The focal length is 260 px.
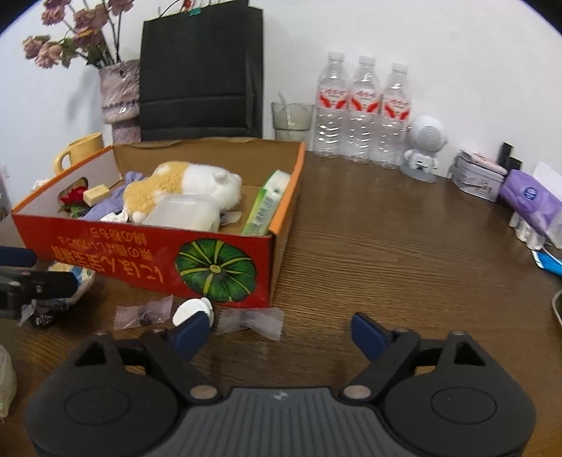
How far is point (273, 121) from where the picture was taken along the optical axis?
488 millimetres

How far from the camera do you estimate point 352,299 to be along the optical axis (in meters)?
0.21

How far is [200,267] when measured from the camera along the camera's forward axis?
0.17 m

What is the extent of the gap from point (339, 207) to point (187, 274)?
0.23 m

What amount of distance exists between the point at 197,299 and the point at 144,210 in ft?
0.42

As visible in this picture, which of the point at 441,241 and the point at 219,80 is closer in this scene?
the point at 441,241

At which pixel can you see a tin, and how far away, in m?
(478,179), 0.419 m

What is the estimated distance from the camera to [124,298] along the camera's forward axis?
19.4 centimetres

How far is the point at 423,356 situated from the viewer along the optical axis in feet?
0.26

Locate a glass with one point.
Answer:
(293,120)

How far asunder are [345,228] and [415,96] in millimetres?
390

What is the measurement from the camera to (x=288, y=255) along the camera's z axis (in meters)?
0.25

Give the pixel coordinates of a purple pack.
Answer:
[530,204]

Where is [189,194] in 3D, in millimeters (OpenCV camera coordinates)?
(-101, -64, 266)

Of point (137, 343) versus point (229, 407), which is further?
point (137, 343)

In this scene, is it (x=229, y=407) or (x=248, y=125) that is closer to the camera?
(x=229, y=407)

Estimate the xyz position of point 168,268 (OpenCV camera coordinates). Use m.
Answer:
(-0.083, 0.011, 0.178)

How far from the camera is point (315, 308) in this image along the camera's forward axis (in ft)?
0.66

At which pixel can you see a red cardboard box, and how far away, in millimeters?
(116, 253), 178 millimeters

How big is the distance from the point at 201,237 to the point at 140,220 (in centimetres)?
13.1

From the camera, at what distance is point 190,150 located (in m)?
0.35
